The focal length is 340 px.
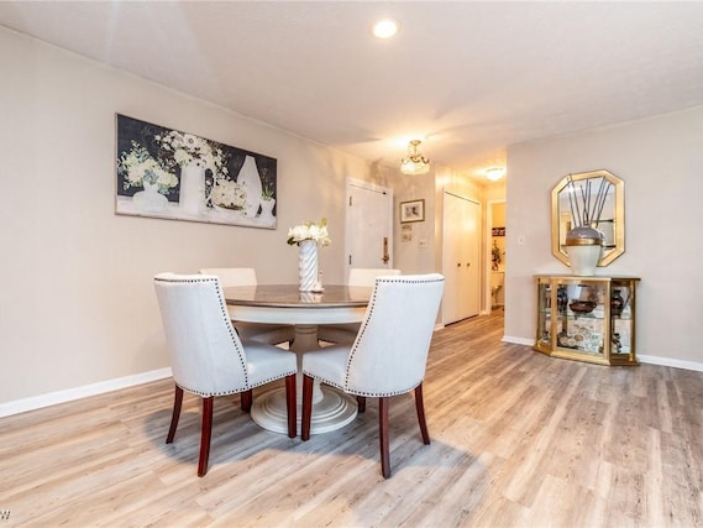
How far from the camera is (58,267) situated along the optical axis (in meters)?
2.12

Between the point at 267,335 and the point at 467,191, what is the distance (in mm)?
4432

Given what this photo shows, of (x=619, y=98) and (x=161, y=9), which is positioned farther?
(x=619, y=98)

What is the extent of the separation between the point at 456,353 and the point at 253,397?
6.96ft

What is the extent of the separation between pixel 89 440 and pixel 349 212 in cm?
332

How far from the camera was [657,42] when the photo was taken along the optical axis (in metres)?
2.16

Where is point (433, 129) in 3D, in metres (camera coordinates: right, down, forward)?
(0.81, -1.35, 3.46)

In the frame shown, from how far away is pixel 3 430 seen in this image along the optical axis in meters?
1.76

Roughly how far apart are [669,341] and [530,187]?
1927 mm

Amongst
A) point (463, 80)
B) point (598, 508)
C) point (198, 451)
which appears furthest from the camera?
point (463, 80)

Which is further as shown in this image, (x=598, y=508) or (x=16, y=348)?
(x=16, y=348)

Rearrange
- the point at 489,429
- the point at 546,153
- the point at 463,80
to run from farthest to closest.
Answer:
1. the point at 546,153
2. the point at 463,80
3. the point at 489,429

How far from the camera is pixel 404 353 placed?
1.50 meters

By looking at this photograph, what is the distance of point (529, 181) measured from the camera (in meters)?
3.95

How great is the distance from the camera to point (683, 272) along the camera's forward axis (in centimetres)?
317

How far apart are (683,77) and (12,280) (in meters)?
4.71

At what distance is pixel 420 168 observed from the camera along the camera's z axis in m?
3.31

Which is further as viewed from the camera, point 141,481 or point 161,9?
point 161,9

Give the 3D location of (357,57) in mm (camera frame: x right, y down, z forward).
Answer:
(34, -1360, 2248)

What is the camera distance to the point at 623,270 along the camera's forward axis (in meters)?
3.44

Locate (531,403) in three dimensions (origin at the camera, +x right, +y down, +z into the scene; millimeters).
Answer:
(1177, 916, 2298)

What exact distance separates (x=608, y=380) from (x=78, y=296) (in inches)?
156

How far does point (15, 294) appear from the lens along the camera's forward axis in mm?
1961
